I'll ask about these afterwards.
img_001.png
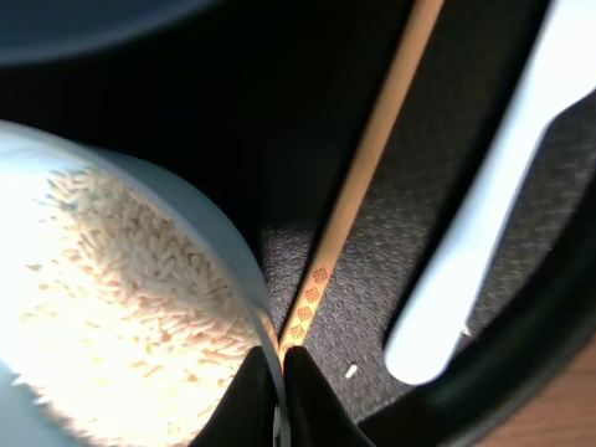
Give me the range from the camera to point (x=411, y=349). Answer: about 13.9 cm
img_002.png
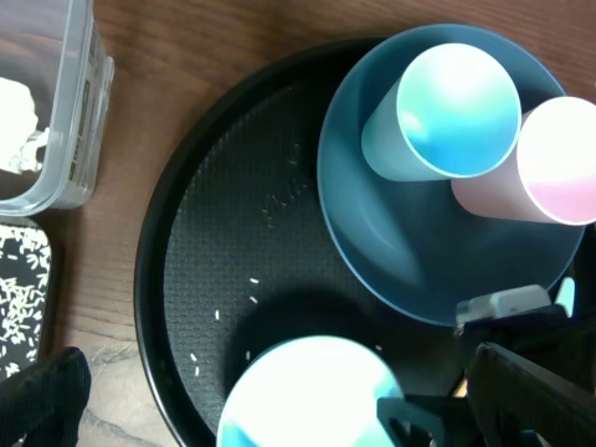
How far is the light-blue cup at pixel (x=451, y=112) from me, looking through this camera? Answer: about 26.6 cm
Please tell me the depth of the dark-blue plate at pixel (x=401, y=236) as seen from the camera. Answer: about 30.8 cm
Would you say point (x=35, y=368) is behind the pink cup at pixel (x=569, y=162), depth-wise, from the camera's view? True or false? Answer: false
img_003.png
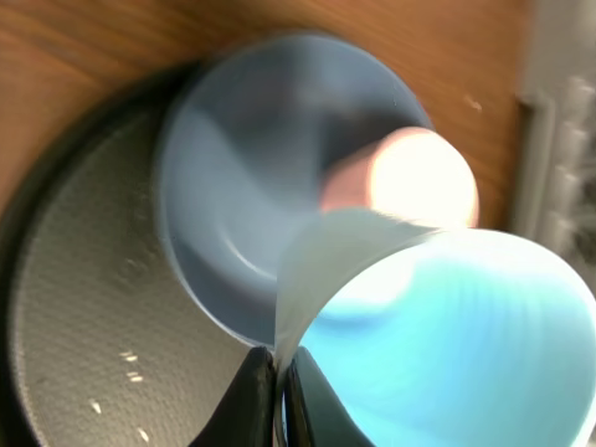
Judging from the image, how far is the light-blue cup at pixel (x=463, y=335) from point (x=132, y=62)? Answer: about 24.4 cm
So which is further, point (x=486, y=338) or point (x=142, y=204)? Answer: point (x=142, y=204)
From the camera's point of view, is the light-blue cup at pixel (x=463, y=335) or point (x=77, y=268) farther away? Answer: point (x=77, y=268)
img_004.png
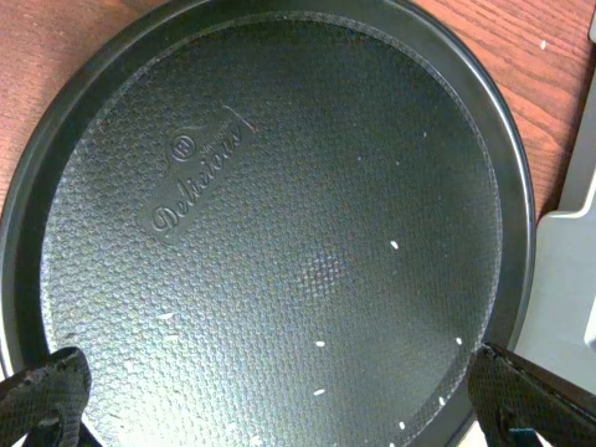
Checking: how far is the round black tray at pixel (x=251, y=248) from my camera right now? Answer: about 24.7 cm
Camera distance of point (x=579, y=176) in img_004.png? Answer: about 34.3 cm
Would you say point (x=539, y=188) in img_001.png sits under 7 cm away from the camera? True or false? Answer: false
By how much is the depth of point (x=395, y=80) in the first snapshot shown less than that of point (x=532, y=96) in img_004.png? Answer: 22.1 cm
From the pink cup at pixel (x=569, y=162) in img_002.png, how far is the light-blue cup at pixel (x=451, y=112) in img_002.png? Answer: about 7.4 cm
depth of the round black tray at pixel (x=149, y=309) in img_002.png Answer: about 25.7 cm
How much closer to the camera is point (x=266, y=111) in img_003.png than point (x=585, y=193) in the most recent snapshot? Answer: 7.7 cm
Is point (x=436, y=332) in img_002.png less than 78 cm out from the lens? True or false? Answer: true
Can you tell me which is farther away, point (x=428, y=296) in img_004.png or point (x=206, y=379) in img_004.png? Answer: point (x=428, y=296) in img_004.png
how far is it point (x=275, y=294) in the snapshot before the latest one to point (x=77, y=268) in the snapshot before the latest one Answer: about 12.8 cm
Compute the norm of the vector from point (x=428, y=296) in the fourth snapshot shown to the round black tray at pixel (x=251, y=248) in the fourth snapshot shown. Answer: about 14.8 cm
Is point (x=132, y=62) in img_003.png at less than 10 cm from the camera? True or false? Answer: false
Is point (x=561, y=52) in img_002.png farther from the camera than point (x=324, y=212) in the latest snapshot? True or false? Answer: true
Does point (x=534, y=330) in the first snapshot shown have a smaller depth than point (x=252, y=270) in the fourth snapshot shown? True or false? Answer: true
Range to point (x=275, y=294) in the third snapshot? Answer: about 28.4 cm
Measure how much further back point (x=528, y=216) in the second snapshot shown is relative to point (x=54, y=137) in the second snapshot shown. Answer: about 7.3 cm
